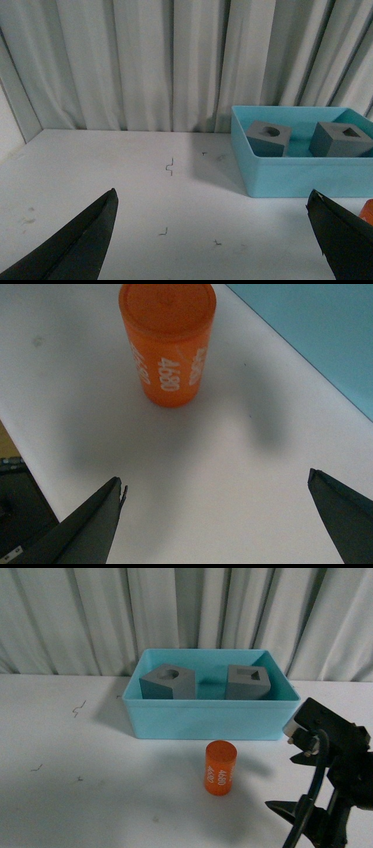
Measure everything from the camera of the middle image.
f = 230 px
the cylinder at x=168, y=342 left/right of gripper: left
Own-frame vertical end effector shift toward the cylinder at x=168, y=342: up
